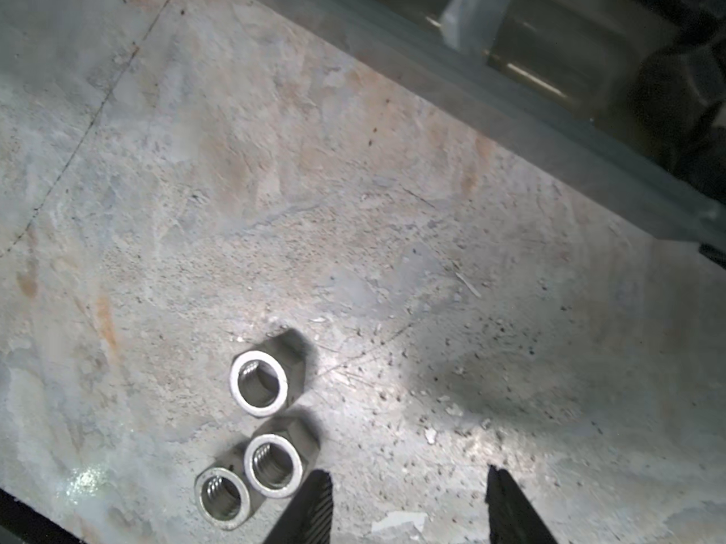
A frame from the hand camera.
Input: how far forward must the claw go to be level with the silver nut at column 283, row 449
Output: approx. 3.8 cm
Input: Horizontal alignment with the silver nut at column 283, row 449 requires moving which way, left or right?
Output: left
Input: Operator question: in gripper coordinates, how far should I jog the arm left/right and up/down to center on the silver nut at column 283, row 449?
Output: 4.3 cm to the left, 3.1 cm down
